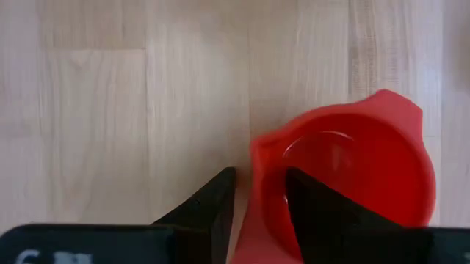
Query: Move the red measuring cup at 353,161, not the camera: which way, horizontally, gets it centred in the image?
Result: Left
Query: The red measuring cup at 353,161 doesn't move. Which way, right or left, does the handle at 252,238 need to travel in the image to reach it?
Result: Right
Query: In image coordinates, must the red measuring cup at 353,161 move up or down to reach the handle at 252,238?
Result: Down
